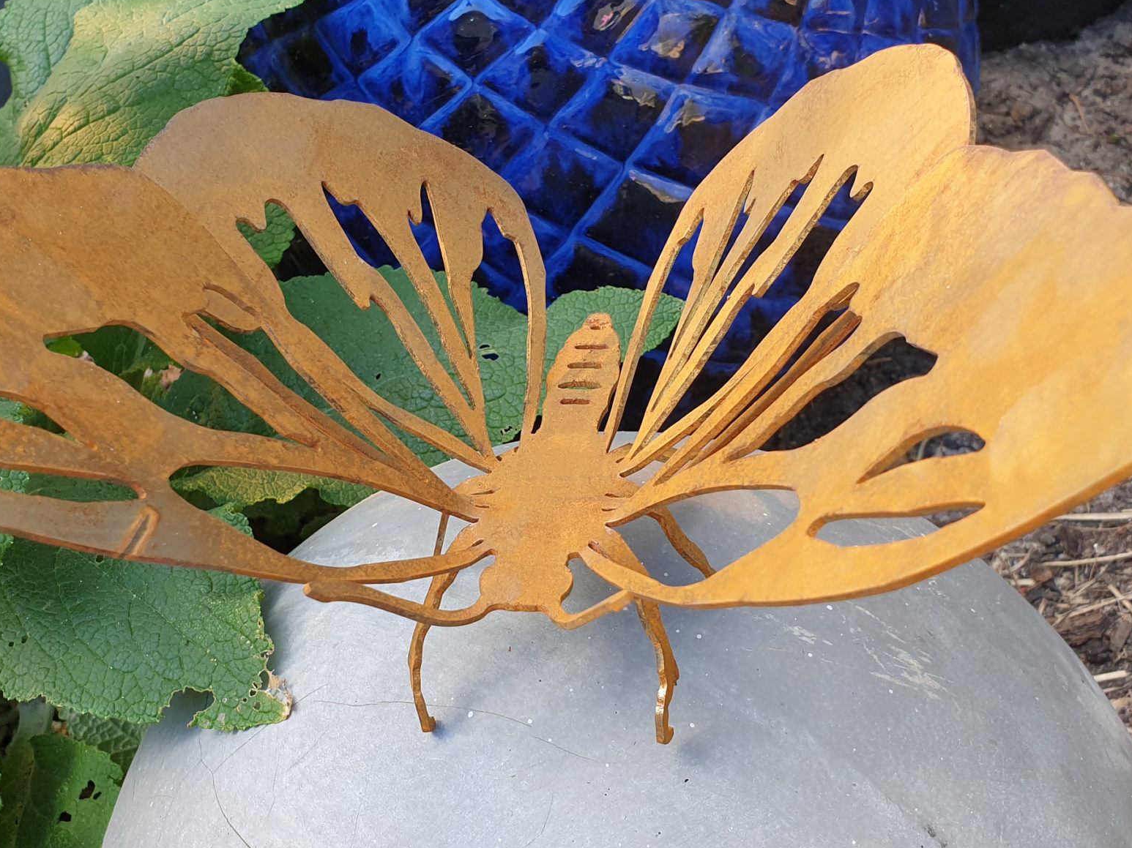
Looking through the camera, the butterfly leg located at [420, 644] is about 48.3 centimeters away.
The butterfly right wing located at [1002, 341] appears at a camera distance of 39.7 centimeters.
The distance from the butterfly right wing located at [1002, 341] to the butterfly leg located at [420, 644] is 15.5 centimeters.
